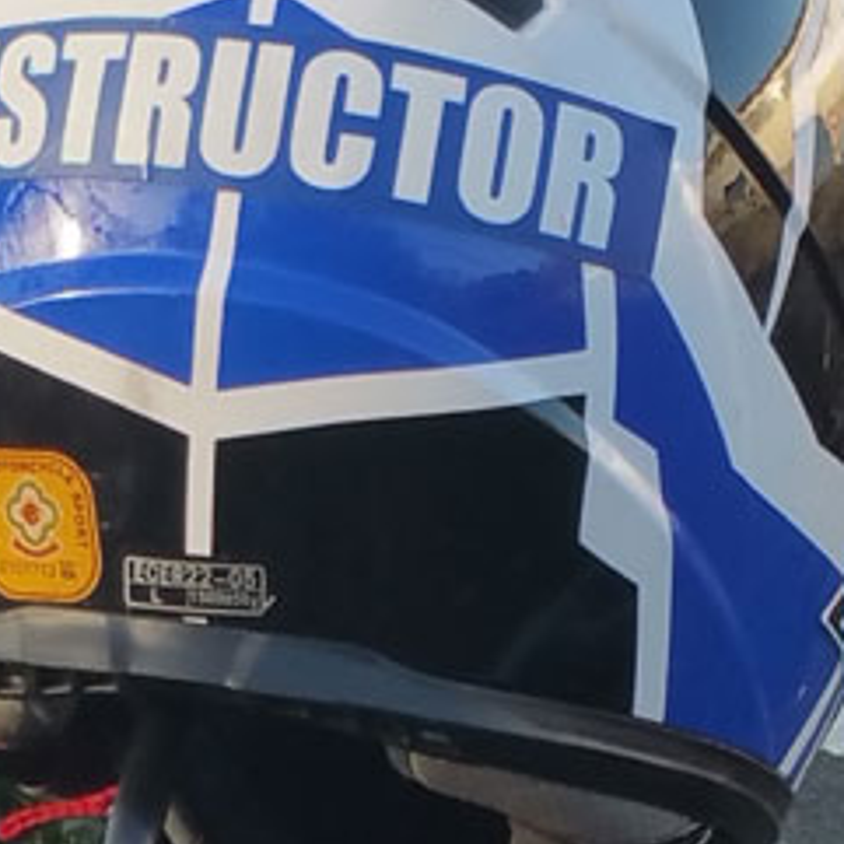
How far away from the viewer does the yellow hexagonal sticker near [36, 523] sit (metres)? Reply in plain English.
1.51 m.

